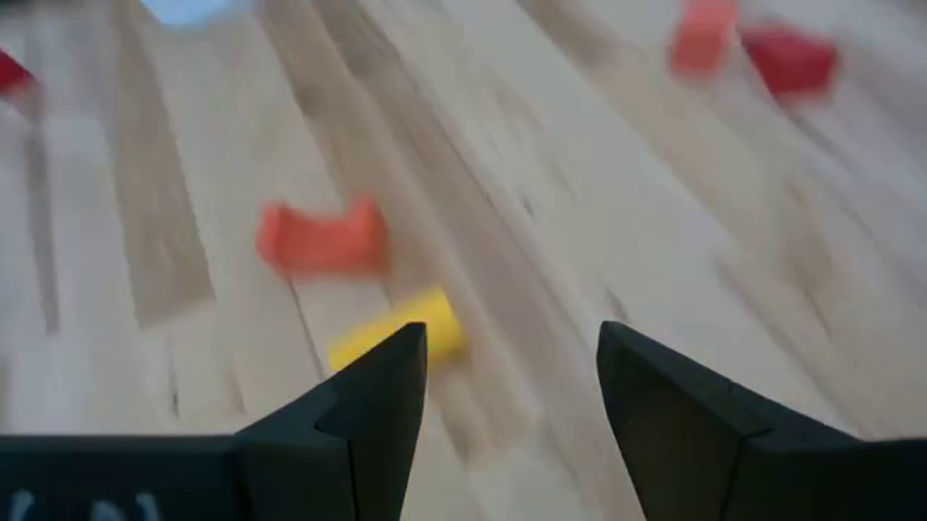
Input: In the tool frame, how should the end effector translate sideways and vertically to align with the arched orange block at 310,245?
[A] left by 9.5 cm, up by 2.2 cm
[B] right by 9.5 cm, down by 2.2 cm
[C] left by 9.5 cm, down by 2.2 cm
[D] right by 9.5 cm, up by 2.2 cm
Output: [C] left by 9.5 cm, down by 2.2 cm
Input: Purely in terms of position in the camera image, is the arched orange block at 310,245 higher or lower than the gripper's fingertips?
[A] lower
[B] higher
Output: [B] higher
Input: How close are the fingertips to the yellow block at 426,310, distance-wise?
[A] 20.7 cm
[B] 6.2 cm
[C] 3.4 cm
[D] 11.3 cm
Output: [D] 11.3 cm
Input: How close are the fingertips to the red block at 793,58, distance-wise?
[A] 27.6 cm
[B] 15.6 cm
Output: [A] 27.6 cm
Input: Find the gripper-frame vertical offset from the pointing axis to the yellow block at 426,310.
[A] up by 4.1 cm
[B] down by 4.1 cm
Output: [B] down by 4.1 cm
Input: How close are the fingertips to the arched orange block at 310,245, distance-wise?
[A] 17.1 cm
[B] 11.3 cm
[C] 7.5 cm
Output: [A] 17.1 cm
